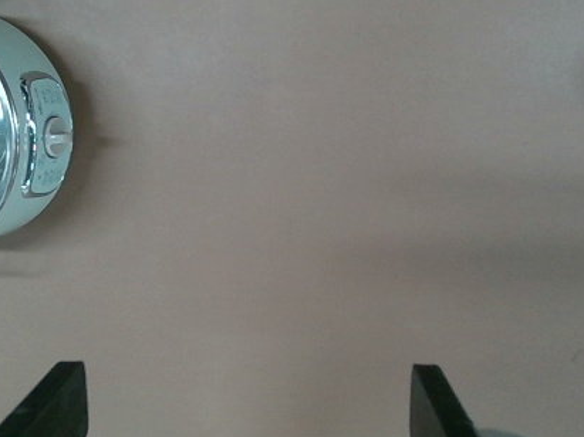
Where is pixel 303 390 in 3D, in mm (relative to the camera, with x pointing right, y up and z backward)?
(13, -205, -669)

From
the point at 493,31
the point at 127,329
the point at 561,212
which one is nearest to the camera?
the point at 493,31

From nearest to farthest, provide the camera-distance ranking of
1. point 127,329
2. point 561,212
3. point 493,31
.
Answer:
1. point 493,31
2. point 561,212
3. point 127,329

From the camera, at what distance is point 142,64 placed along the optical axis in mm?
593

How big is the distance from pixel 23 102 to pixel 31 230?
0.20 meters

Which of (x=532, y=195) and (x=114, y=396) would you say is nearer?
(x=532, y=195)

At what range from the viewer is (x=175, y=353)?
0.66 metres

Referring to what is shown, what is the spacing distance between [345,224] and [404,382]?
20.3 centimetres

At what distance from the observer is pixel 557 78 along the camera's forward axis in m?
0.58

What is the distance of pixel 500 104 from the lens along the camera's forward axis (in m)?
0.59

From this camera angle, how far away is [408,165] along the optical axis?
609 mm

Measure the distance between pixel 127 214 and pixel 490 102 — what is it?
424 mm

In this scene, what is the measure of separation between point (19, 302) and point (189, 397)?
0.767ft

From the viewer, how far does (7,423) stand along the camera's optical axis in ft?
0.39

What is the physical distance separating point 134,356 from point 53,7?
411 mm

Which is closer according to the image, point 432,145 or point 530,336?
point 432,145

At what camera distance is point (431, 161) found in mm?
607

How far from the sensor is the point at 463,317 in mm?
645

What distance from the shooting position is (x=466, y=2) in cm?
57.1

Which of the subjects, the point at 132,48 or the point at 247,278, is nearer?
the point at 132,48

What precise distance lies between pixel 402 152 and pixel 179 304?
1.018 feet

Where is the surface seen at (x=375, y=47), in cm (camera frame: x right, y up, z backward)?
(9.0, 18.4, -58.3)

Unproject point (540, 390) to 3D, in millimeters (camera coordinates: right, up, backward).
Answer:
(292, -202, -662)
